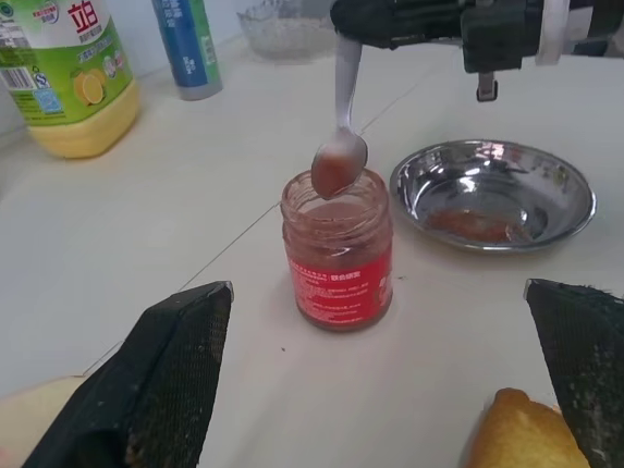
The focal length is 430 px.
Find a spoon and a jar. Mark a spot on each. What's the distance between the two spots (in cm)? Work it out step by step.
Spoon: pixel (340, 160), depth ≈ 19.5 cm
Jar: pixel (338, 239), depth ≈ 21.0 cm
Offset in the image plane ≈ 3.5 cm
Depth offset = 21.0 - 19.5 = 1.5 cm
Distance = √(offset in the image plane² + depth offset²) = √(3.5² + 1.5²) = 3.8 cm
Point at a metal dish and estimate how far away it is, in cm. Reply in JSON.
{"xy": [486, 196], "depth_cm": 33.6}
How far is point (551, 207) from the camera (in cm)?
31.6
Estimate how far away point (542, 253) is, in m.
0.300
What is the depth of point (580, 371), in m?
0.079
